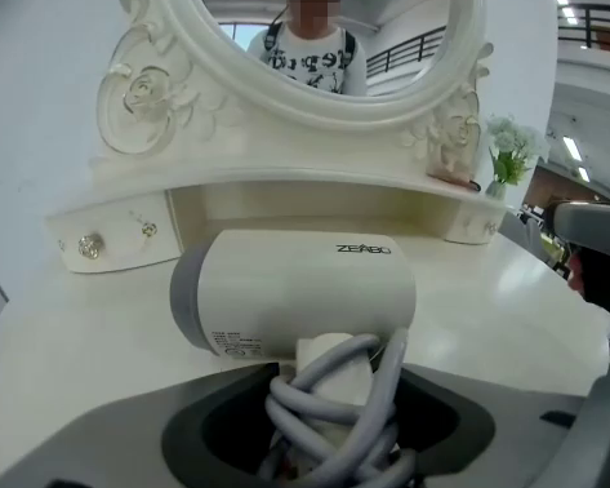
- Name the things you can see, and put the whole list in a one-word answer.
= Dryer, cord, mirror, drawers, flowers, tabletop, person, railing
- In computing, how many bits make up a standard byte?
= Eight bits.
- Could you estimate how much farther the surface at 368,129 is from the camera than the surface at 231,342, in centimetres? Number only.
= 18.7
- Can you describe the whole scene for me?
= A white hair dryer with a grey end lies on a pale dressing table, with its grey cord wrapped around the handle. Behind it is an ornate mirror with carved floral decoration, reflecting a person in a white patterned top, and there are small drawers below. White flowers stand at the right, and parts of the gripper show along the bottom and right edges.
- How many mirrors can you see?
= Just one.
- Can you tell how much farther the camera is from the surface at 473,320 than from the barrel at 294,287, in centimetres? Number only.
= 6.1
